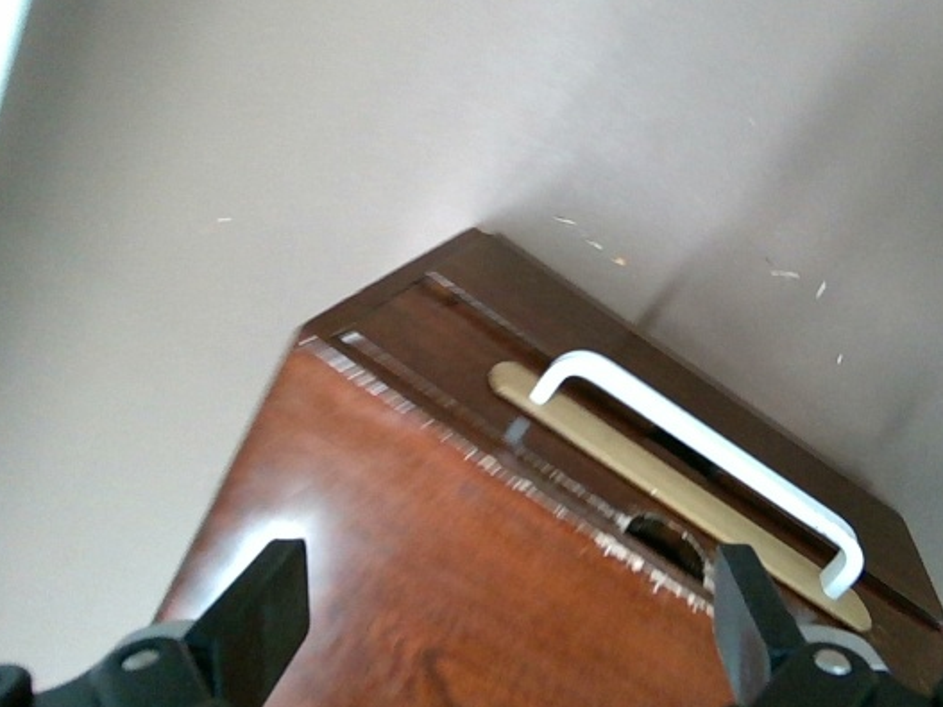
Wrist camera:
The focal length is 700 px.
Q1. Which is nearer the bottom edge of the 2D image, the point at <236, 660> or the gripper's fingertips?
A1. the point at <236, 660>

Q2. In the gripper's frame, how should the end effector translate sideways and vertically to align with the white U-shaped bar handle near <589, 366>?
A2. 2.4 centimeters to the right and 2.1 centimeters up

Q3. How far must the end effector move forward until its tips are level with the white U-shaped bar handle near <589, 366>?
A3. about 13.9 centimeters

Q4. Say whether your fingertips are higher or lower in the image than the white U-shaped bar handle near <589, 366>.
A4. lower

